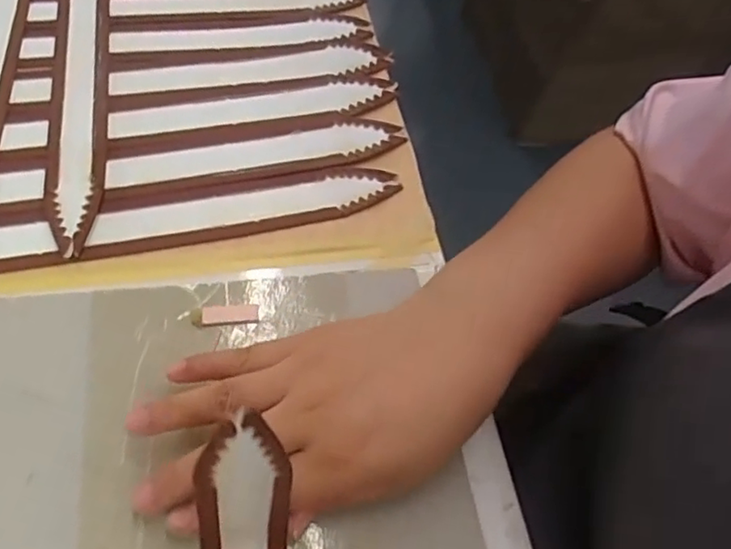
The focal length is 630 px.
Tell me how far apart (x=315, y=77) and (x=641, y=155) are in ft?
0.661

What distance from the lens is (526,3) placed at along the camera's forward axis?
126.0 centimetres

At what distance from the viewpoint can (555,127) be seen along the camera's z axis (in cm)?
141.4

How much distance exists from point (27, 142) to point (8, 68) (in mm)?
65

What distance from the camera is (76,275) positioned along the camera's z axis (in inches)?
12.71

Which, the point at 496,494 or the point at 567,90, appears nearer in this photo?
the point at 496,494

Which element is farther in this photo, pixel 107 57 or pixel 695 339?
pixel 107 57

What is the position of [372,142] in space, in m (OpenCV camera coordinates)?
(0.002, -0.083, 0.397)

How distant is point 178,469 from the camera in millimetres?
262

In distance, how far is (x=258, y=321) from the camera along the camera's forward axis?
12.96 inches

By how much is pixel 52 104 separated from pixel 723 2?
47.20 inches

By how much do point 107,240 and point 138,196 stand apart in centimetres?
3.2

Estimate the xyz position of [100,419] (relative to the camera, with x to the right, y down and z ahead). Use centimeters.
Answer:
(-12.7, 6.9, 29.0)

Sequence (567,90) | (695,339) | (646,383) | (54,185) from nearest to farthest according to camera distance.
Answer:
(695,339)
(646,383)
(54,185)
(567,90)

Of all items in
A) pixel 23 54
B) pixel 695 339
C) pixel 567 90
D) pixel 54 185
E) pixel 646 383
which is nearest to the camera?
pixel 695 339

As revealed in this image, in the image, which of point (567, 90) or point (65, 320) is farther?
point (567, 90)

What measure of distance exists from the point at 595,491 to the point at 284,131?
0.267 metres

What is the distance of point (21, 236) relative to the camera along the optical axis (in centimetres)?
32.6

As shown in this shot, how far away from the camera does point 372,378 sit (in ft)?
0.874

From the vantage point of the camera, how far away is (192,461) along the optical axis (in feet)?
0.865

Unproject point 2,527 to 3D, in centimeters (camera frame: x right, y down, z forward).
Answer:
(-15.9, 11.0, 26.1)

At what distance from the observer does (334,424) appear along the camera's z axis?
253 millimetres

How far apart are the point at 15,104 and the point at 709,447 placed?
0.403 metres
